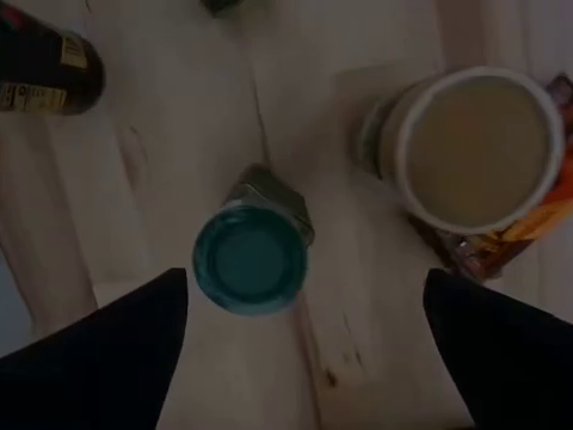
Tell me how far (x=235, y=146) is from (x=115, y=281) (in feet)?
0.409

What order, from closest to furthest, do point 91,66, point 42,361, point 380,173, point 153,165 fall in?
point 42,361
point 380,173
point 91,66
point 153,165

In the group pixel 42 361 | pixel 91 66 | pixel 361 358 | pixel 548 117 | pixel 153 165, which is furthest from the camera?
pixel 361 358

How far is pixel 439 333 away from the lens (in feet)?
0.326

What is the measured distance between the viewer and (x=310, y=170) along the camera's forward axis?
24.7cm

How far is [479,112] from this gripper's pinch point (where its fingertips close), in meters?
0.084

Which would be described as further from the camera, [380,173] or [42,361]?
[380,173]

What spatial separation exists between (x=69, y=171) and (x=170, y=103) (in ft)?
0.262

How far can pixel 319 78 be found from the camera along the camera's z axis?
0.235 m

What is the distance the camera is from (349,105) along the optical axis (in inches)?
9.39

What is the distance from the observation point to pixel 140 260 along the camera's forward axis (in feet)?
0.851

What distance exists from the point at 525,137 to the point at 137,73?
207mm

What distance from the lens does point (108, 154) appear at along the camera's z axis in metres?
0.244

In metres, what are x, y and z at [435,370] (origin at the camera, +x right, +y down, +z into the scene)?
(0.106, 0.111, 0.279)

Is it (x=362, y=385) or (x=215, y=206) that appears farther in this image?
(x=362, y=385)

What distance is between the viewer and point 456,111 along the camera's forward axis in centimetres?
13.4

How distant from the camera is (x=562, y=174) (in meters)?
0.235

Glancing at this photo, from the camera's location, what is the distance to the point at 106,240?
25.6 cm

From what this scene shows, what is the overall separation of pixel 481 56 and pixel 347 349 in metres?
0.206

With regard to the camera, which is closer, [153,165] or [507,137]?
[507,137]

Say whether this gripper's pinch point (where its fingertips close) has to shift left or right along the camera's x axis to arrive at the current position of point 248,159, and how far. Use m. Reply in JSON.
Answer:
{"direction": "left", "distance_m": 0.031}

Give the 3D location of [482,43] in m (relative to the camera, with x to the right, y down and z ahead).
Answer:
(0.115, -0.101, 0.231)

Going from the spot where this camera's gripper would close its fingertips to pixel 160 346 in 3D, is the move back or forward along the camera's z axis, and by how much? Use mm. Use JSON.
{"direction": "back", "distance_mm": 23}

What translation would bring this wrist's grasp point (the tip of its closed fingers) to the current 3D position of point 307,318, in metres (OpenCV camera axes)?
(0.007, 0.052, 0.160)

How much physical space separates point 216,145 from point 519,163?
16.6 centimetres

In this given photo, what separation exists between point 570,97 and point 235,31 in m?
0.196

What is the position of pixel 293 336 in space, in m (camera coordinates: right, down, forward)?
(0.004, 0.085, 0.273)
